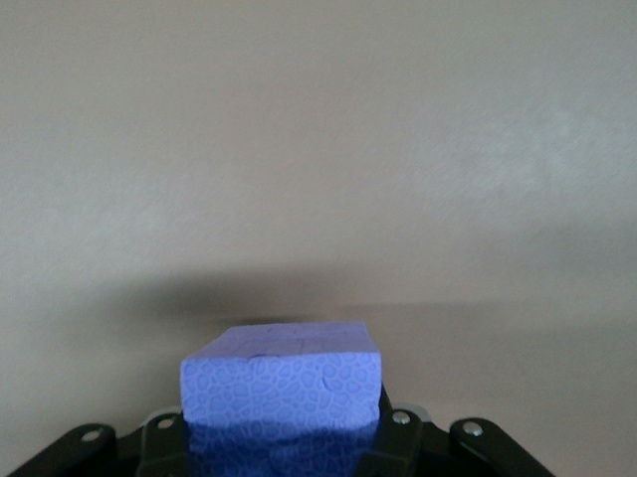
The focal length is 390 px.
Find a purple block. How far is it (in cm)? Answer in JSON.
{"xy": [280, 397], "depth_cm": 11.9}
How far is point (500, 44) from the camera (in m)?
0.223
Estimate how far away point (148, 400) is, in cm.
25.7
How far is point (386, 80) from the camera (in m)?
0.231
